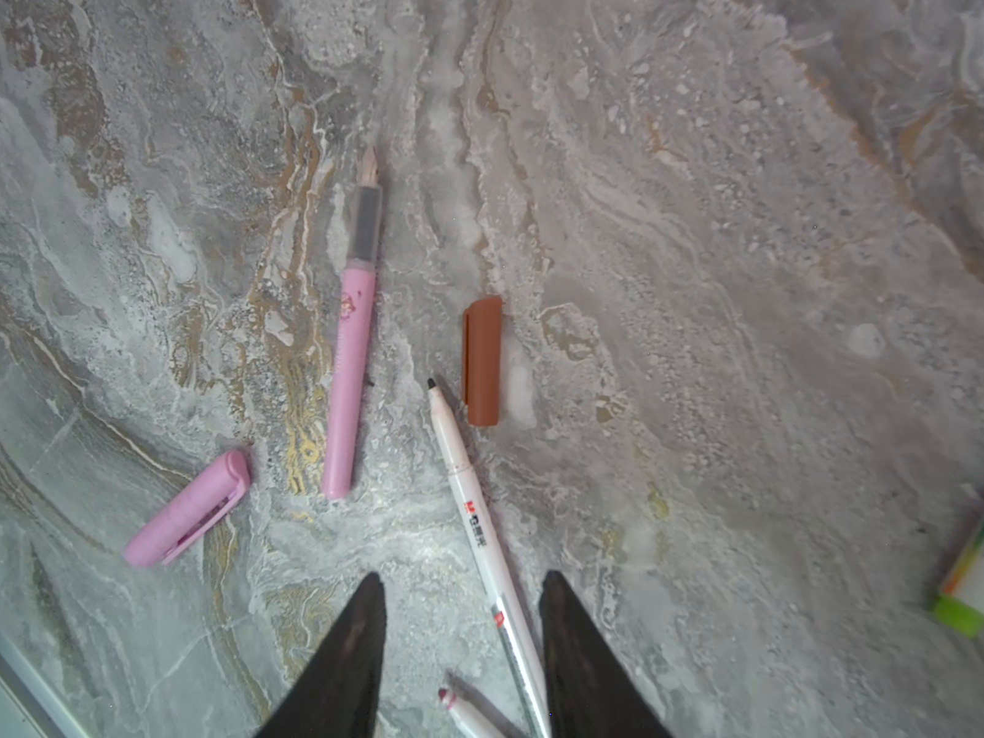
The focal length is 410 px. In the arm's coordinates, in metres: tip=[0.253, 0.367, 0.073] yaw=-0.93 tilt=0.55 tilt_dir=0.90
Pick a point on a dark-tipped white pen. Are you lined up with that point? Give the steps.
Dark-tipped white pen: pixel (473, 511)
Where the gripper would land: (481, 528)
Offset right in the picture ≈ -0.003 m
Offset up in the picture ≈ 0.005 m
Picture right, in the arm's axes = (cos(yaw), sin(yaw)) = (cos(-0.93), sin(-0.93)) = (0.598, -0.802)
Picture up, in the arm's axes = (-sin(yaw), cos(yaw)) = (0.802, 0.598)
Move = offset right × picture right + offset up × picture up = -0.003 × (0.598, -0.802) + 0.005 × (0.802, 0.598) = (0.002, 0.005) m
Target = tip + move = (0.253, 0.367) + (0.002, 0.005) = (0.255, 0.372) m
Length of the move = √(0.002² + 0.005²) = 0.005 m
Lined up (within 0.02 m)? 0.005 < 0.02, so yes
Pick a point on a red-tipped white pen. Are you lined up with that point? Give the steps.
Red-tipped white pen: pixel (464, 708)
Where the gripper would land: (481, 528)
Offset right in the picture ≈ -0.007 m
Offset up in the picture ≈ -0.063 m
Picture right, in the arm's axes = (cos(yaw), sin(yaw)) = (cos(-0.93), sin(-0.93)) = (0.598, -0.802)
Picture up, in the arm's axes = (-sin(yaw), cos(yaw)) = (0.802, 0.598)
Move = offset right × picture right + offset up × picture up = -0.007 × (0.598, -0.802) + (-0.063) × (0.802, 0.598) = (-0.055, -0.032) m
Target = tip + move = (0.253, 0.367) + (-0.055, -0.032) = (0.198, 0.335) m
Length of the move = √((-0.055)² + (-0.032)²) = 0.064 m
Lined up (within 0.02 m)? 0.064 ≥ 0.02, so no
